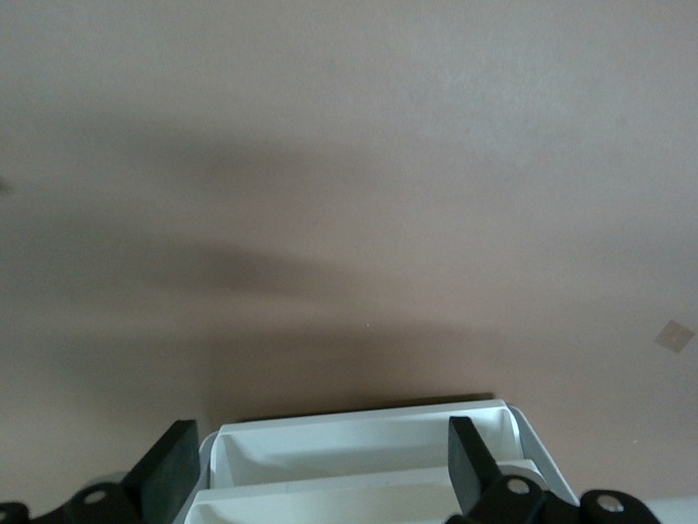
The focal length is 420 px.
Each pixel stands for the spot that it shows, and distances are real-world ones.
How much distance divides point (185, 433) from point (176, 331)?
0.750ft

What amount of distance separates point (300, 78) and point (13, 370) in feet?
1.111

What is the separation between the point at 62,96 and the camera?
28.6cm

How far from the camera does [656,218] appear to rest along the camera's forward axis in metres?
0.329

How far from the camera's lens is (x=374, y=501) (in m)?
0.300

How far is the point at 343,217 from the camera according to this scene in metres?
0.321

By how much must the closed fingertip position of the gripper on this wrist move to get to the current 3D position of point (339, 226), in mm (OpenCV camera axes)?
(1, -93, 159)

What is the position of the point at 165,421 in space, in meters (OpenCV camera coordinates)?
(-0.168, 0.139, 0.377)

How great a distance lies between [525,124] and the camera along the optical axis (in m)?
0.303

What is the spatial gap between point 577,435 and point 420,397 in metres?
0.159

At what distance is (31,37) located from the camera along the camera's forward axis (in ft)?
0.899

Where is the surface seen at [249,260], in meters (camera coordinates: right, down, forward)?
(-0.080, -0.005, 0.329)

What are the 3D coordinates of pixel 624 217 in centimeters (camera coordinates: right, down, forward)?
(21.3, -3.8, 32.8)

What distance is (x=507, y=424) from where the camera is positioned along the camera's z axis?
0.347m

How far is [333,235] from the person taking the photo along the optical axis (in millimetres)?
325

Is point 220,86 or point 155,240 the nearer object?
point 220,86

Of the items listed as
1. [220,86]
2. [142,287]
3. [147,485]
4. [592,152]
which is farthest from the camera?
[142,287]

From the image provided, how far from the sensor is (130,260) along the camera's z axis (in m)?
0.326

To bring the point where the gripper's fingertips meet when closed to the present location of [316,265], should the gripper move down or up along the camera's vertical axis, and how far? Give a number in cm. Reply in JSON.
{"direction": "up", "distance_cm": 6.3}

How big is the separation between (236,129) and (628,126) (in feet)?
0.931

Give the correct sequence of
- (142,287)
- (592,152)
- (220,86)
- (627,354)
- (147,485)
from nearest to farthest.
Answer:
(147,485)
(220,86)
(592,152)
(142,287)
(627,354)

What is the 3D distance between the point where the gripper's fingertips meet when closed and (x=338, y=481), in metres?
0.166

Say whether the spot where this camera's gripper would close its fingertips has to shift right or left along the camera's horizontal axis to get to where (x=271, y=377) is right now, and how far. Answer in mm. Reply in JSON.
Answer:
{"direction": "left", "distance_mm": 60}

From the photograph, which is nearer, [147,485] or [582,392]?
[147,485]

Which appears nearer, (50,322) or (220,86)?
(220,86)

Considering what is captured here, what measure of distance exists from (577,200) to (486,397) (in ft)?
0.609

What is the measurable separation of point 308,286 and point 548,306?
200 millimetres
